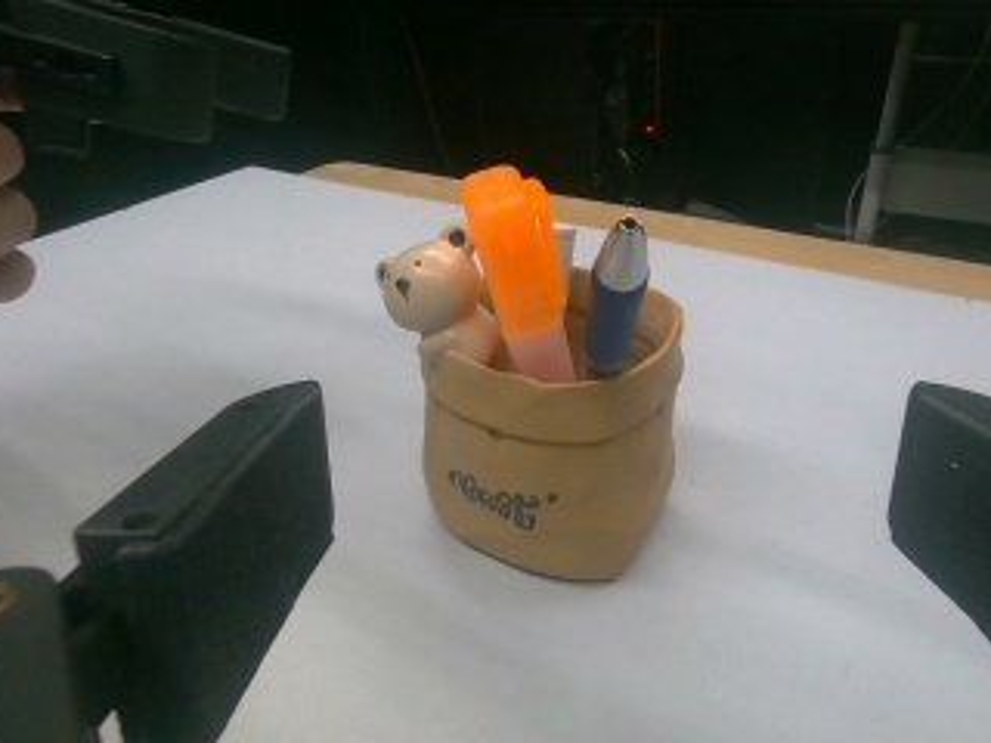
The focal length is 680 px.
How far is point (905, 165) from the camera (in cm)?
152.9
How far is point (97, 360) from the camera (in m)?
0.350
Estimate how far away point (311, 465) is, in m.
0.081
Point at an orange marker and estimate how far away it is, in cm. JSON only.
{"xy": [518, 270], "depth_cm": 16.2}
